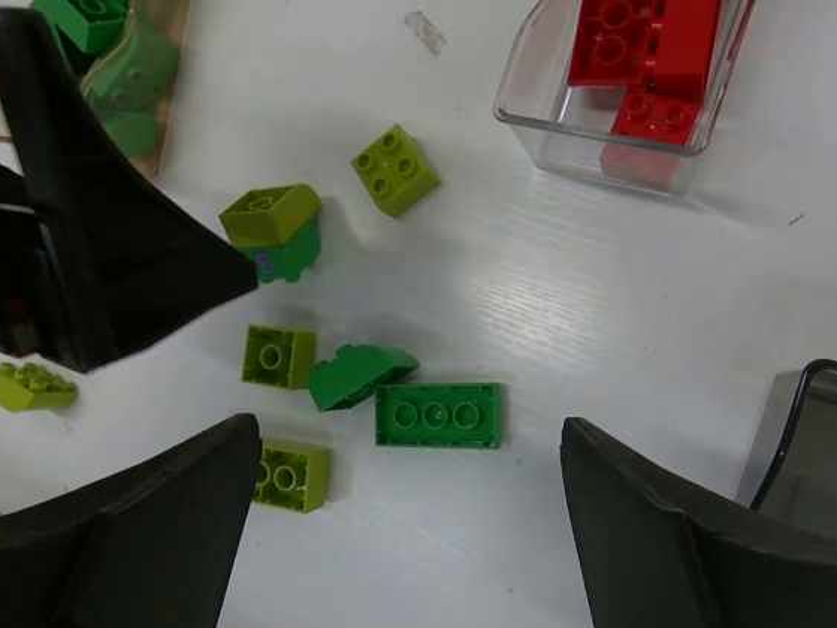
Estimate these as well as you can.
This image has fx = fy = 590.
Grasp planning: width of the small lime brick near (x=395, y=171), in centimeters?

Around 3.3 cm, I'd say.

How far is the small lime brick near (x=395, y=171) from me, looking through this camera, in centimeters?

It's 29.2 cm away.

